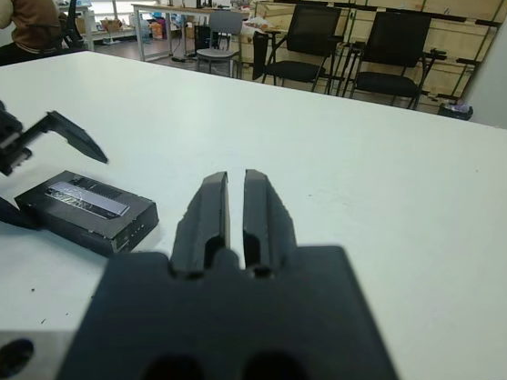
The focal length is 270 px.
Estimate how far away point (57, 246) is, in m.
0.224
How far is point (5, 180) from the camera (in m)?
0.298
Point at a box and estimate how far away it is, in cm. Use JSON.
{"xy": [101, 217], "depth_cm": 22.3}
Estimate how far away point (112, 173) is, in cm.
32.5
